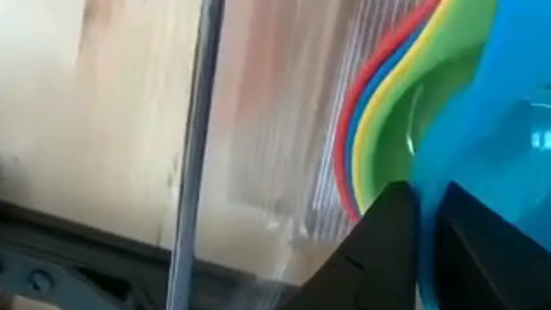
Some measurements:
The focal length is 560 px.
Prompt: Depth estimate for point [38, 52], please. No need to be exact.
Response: Roughly 221 mm.

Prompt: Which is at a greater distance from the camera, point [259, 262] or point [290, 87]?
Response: Point [259, 262] is more distant.

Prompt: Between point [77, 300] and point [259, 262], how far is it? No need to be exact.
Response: 68 mm or so.

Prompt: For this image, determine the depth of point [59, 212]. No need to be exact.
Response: About 248 mm.

